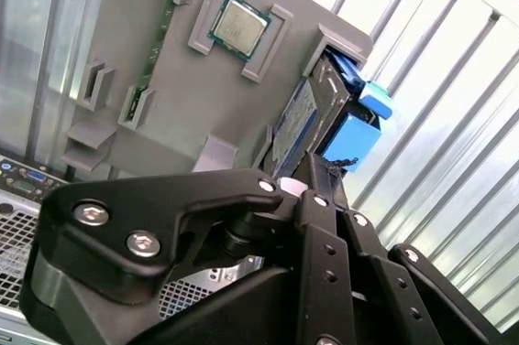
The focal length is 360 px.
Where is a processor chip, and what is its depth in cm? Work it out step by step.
Position in the image: (240, 26)
Edges: (217, 16), (261, 38)
Span in pixels = sqrt((261 - 217)^2 + (38 - 16)^2) = 49 px
Actual span: about 3.6 cm
Distance = focal length * actual span / span in pixels = 360 * 3.6 / 49 = 26.4 cm
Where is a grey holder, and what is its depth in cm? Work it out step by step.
Position in the image: (90, 140)
Edges: (81, 168), (94, 121)
Span in pixels = sqrt((94 - 81)^2 + (168 - 121)^2) = 49 px
Actual span: about 4.4 cm
Distance = focal length * actual span / span in pixels = 360 * 4.4 / 49 = 32.3 cm
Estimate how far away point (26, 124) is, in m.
0.340
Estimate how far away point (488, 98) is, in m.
0.332
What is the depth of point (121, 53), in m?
0.301
